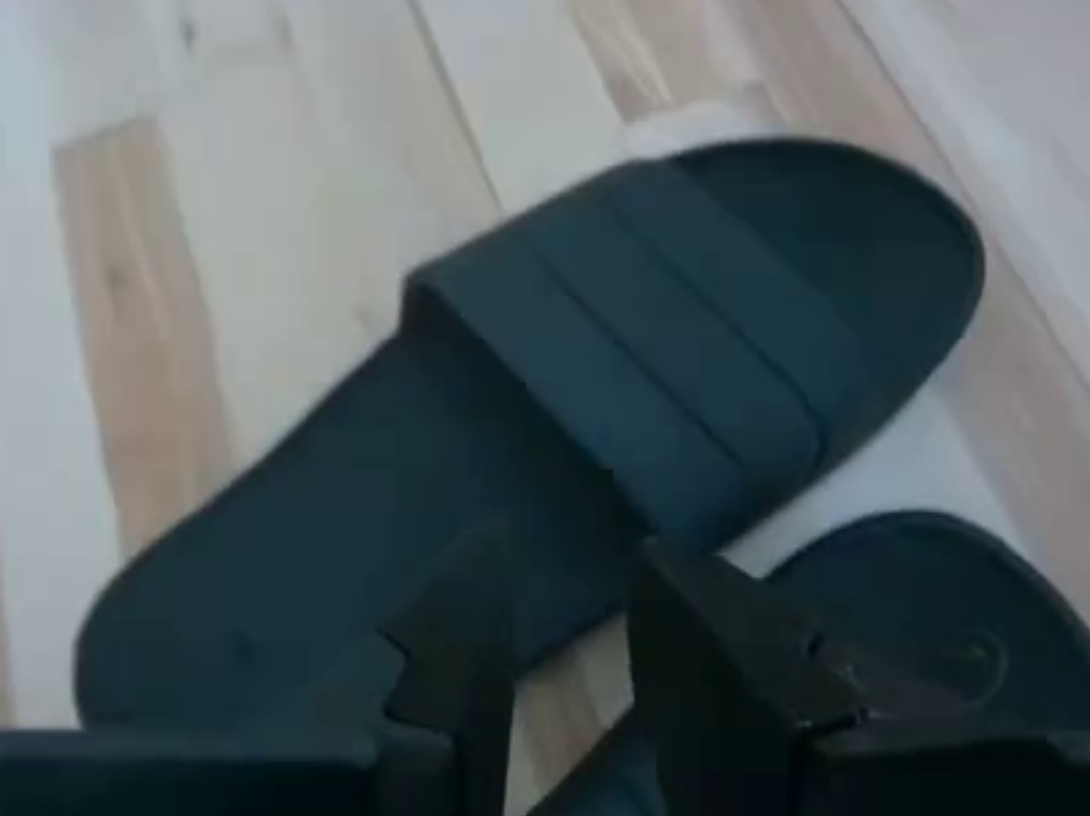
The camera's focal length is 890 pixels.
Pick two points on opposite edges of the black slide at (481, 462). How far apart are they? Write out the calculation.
Real size ≈ 24.0 cm
Edges: (82, 709), (931, 186)
Apparent size = √((931 − 82)² + (709 − 186)²) = 997 px
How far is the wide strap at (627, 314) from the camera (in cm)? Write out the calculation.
Real size ≈ 8.4 cm
Edges: (518, 217), (809, 476)
Apparent size = √((809 − 518)² + (476 − 217)²) = 390 px
Depth = focal length × real size / apparent size = 890 × 8.4 / 390 = 19.2 cm
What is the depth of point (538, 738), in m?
0.216
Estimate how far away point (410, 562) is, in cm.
21.0
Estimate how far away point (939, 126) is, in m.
0.255
